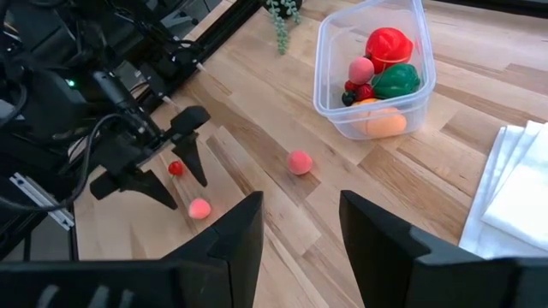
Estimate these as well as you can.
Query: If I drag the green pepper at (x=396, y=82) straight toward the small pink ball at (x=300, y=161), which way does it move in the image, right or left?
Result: left
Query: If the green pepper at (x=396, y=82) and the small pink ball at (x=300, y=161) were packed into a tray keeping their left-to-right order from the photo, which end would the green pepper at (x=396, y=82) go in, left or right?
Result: right
